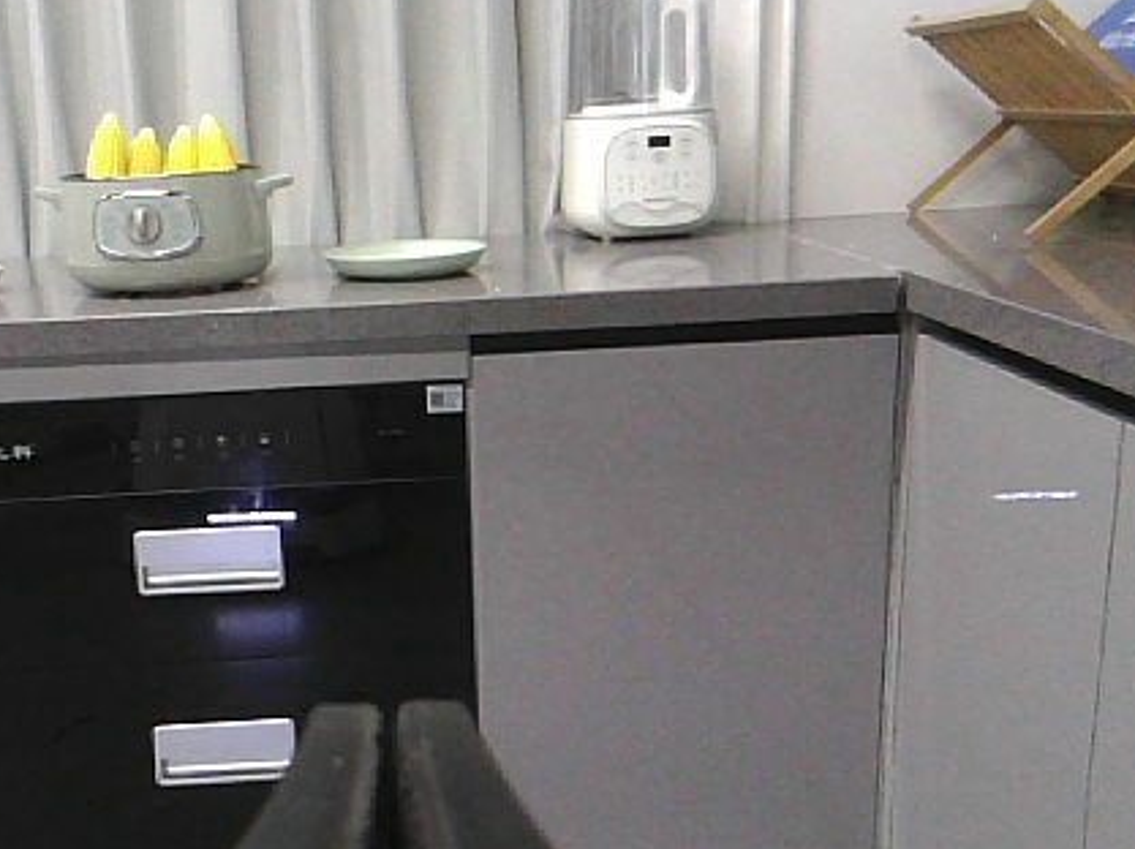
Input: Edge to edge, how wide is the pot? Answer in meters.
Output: Close to 0.12 m.
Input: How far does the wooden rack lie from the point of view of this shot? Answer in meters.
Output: About 1.65 m.
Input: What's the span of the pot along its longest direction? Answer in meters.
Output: Probably 0.24 m.
